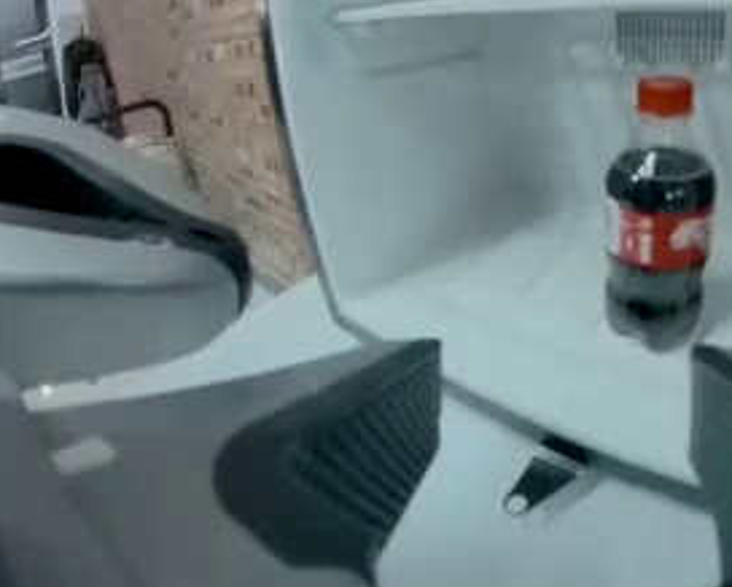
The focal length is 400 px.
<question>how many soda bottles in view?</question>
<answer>Just one</answer>
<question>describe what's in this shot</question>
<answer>A gripper with dark ridged fingers is in front of an open white fridge-like compartment with a red-capped bottle of dark soda inside, and a brick wall is visible to the left.</answer>
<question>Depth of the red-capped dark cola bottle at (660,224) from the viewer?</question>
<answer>Seen from the camera, the red-capped dark cola bottle at (660,224) lies at a depth of 153 mm.</answer>
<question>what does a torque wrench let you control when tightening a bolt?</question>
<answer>How much torque is applied</answer>
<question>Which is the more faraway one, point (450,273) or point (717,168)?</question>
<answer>Of point (450,273) and point (717,168), the camera is farther from point (450,273).</answer>
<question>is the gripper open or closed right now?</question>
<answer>The gripper is open.</answer>
